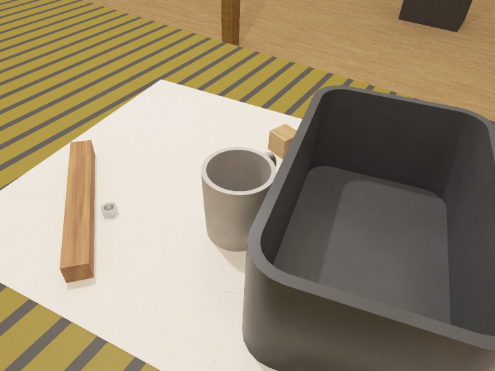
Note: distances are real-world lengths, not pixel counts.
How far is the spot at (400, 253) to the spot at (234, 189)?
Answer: 19 centimeters
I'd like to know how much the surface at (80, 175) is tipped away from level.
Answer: 0 degrees
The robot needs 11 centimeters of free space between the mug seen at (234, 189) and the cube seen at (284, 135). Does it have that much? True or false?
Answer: false
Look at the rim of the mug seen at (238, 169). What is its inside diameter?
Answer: 6 centimeters
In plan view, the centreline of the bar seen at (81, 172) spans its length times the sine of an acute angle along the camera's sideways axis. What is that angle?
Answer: 18 degrees
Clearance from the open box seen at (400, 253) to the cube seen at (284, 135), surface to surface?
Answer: 4 centimeters
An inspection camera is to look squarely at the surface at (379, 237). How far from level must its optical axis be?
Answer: 90 degrees
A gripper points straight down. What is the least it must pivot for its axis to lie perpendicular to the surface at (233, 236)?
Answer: 88 degrees
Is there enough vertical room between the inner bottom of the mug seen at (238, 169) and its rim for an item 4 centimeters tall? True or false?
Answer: true
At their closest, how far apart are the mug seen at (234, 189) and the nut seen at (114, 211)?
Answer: 10 centimeters
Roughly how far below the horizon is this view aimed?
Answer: 42 degrees
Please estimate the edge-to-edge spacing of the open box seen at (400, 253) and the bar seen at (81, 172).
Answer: 15 centimeters
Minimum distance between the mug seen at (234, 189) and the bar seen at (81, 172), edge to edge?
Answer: 11 centimeters
